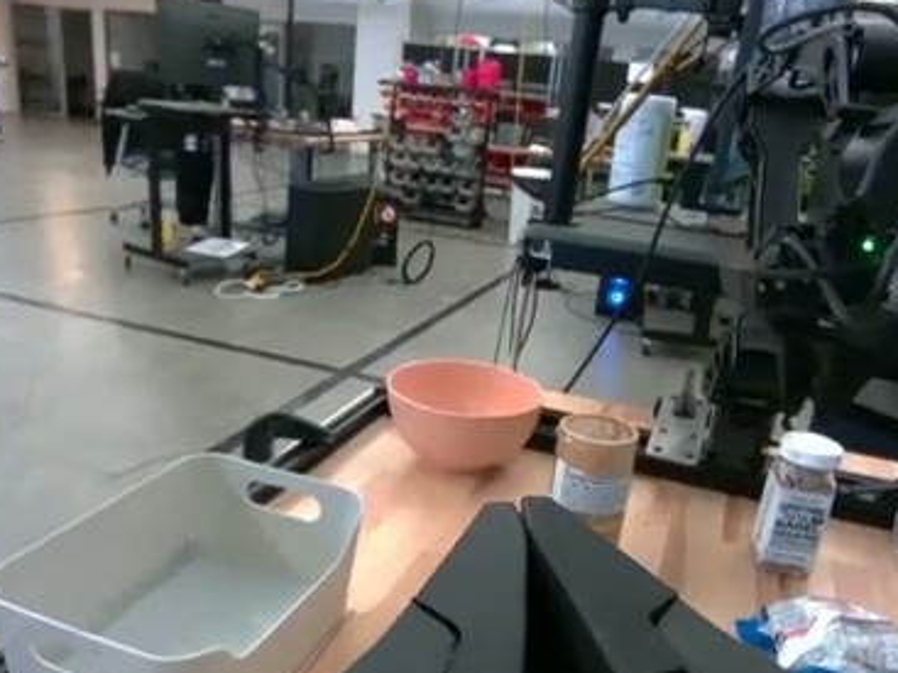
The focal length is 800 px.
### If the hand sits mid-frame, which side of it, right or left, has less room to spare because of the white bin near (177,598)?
left

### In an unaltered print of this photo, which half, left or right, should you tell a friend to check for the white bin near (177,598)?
left

